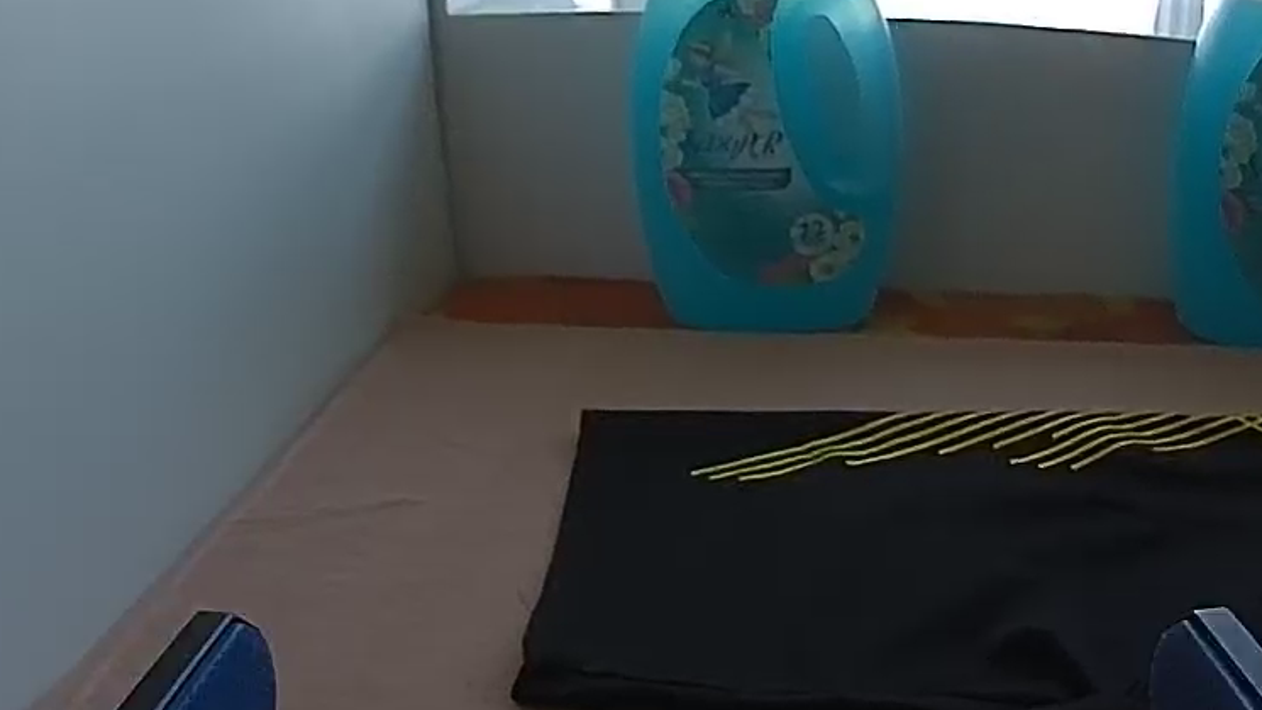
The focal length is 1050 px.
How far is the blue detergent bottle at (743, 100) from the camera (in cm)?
63.7
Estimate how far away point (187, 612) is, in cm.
39.0
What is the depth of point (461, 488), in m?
0.480
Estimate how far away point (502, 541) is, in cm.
44.3
